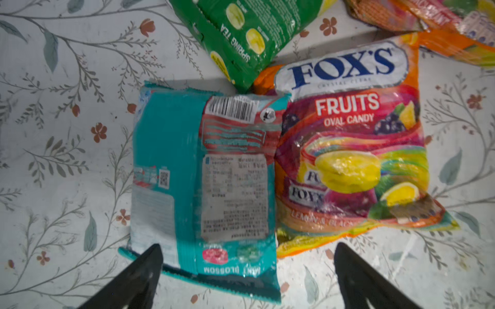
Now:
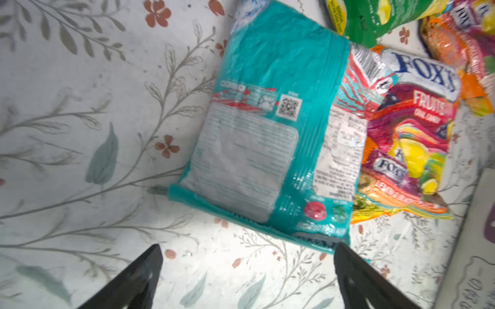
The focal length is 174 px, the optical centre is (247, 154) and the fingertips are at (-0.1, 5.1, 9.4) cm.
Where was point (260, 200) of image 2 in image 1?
[167, 254]
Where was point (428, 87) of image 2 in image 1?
[339, 87]
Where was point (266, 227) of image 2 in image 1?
[178, 275]
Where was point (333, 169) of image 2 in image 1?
[232, 212]
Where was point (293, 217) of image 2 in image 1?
[196, 265]
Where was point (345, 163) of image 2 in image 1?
[246, 202]
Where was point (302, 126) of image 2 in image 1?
[174, 190]
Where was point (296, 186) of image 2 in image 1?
[187, 239]
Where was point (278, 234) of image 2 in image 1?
[188, 280]
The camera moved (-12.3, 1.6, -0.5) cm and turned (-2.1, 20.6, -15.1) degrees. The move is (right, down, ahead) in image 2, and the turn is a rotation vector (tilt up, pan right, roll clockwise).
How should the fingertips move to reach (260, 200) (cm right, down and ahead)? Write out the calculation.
Match in image 1: (167, 254)
Lens distortion: small
Corrected for the turn = (167, 254) rotated by (2.1, -20.6, 15.1) degrees = (41, 235)
Shift in x = 41 − 260 = -219 px
Pixels from centre = 41 − 247 = -206 px
Depth = (focal length × move right − pixels from centre × move ahead) / shift = (174 × (-12.3) − (-206) × (-0.5)) / (-219) = (-2140.2 − 103) / (-219) = -2243.2 / (-219) = 10.2 cm
Right of the camera ≈ 0.8 cm
Down from the camera ≈ 2.5 cm
Offset = (right, down, depth) − fingertips = (0.8, 2.5, 10.2) − (-0.1, 5.1, 9.4) = (0.9, -2.6, 0.8) cm
Would the fingertips close on that exact spot? no
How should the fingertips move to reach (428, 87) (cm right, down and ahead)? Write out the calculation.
Match in image 1: (339, 87)
Lens distortion: small
Corrected for the turn = (339, 87) rotated by (2.1, -20.6, 15.1) degrees = (283, 104)
Shift in x = 283 − 428 = -145 px
Pixels from centre = 283 − 247 = 36 px
Depth = (focal length × move right − pixels from centre × move ahead) / shift = (174 × (-12.3) − 36 × (-0.5)) / (-145) = (-2140.2 − (-18)) / (-145) = -2122.2 / (-145) = 14.6 cm
Right of the camera ≈ 15.2 cm
Down from the camera ≈ -5.3 cm
Offset = (right, down, depth) − fingertips = (15.2, -5.3, 14.6) − (-0.1, 5.1, 9.4) = (15.3, -10.4, 5.2) cm
Would the fingertips close on that exact spot? no
